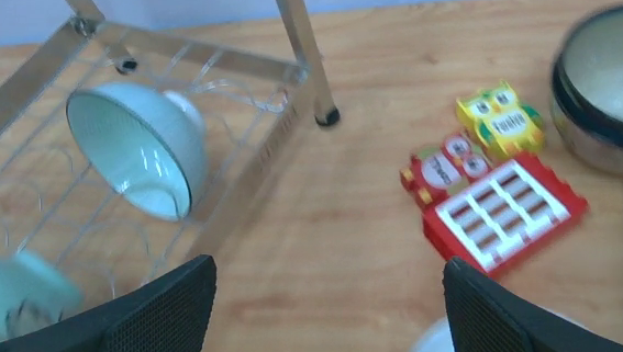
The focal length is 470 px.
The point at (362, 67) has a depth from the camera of 48.0 centimeters.
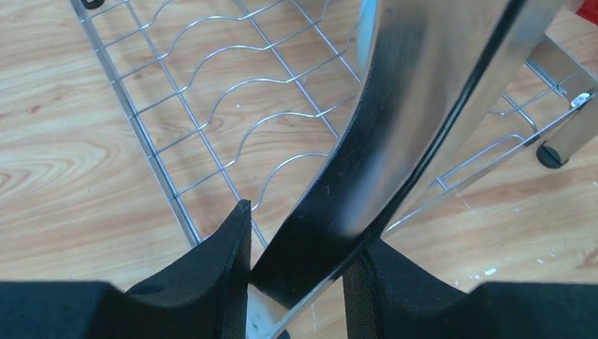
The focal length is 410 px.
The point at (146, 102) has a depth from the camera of 36.8 centimeters.
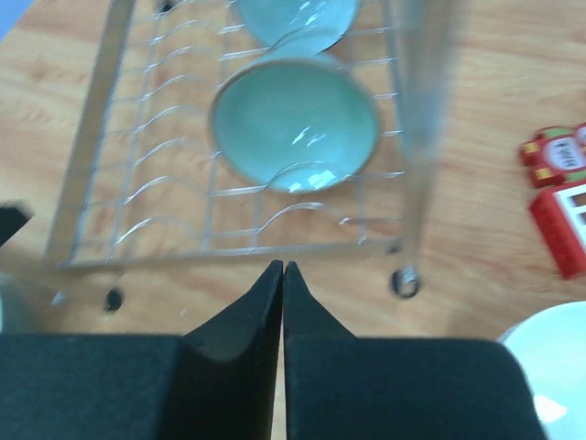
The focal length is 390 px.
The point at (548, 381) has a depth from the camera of 22.5 centimeters.
